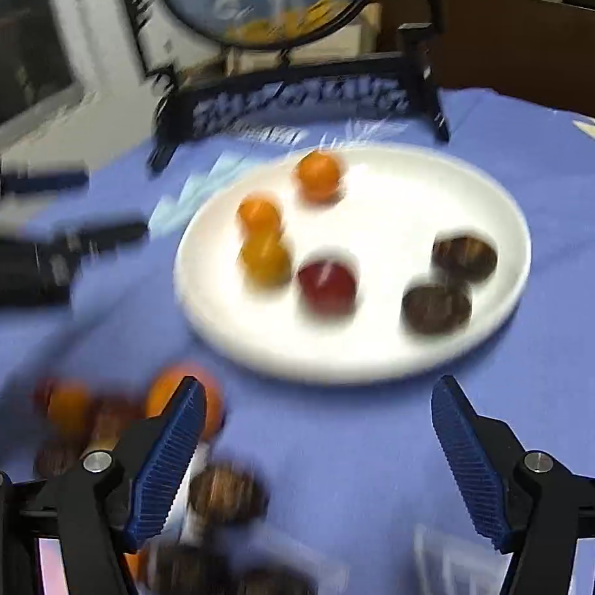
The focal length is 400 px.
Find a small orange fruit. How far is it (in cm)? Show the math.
Pixel: (319, 171)
Edge pixels: (313, 202), (322, 151)
Size in the image = √((322 − 313)² + (202 − 151)²) = 52 px
True size ≈ 4.5 cm
Depth = focal length × true size ÷ size in the image = 400 × 4.5 ÷ 52 = 34.6 cm
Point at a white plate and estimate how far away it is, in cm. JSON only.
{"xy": [403, 195], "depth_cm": 34.5}
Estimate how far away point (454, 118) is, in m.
0.487
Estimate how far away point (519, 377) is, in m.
0.209
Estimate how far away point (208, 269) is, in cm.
29.3
